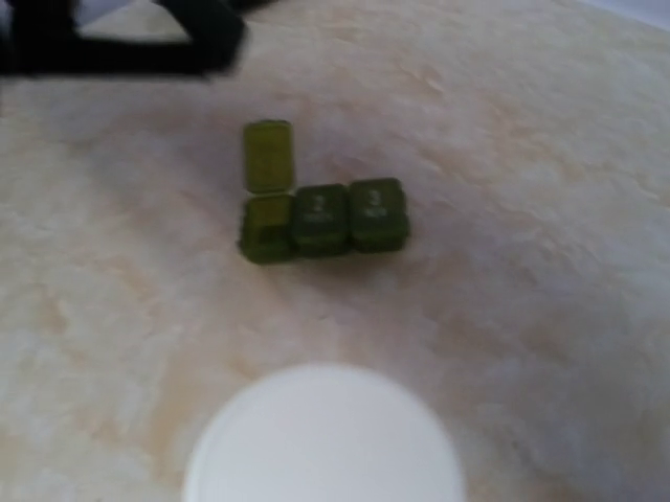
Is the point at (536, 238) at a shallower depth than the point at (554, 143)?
Yes.
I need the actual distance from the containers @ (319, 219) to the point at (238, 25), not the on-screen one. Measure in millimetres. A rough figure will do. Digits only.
149
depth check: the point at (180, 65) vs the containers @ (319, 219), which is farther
containers @ (319, 219)
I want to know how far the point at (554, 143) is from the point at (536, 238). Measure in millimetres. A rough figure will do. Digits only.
86
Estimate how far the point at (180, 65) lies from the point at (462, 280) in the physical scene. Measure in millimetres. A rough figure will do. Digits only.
179
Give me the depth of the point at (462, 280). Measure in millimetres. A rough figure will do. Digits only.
265
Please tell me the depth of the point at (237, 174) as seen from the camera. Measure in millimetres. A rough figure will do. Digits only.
351
